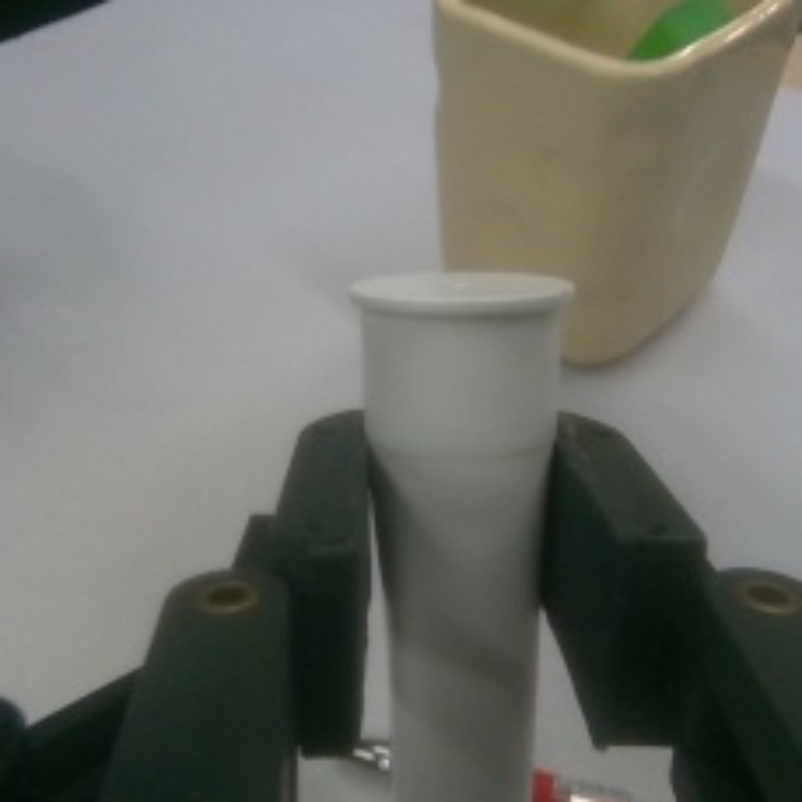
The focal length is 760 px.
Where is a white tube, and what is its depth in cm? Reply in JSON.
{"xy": [457, 327], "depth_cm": 7.4}
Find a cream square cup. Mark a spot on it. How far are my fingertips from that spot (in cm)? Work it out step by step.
Where the fingertips would meet: at (448, 464), depth ~ 11.2 cm
Cream square cup: at (597, 148), depth ~ 20.1 cm
Ahead = object depth - fingertip depth = 20.1 - 11.2 = 8.9 cm
Right of the fingertips ~ 4.7 cm
Down from the fingertips ~ -7.8 cm
Total distance = sqrt(ahead**2 + right**2 + down**2) = sqrt(8.9**2 + 4.7**2 + (-7.8)**2) = 12.7 cm
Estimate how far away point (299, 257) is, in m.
0.32
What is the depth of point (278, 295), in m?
0.31
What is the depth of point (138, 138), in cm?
39.0
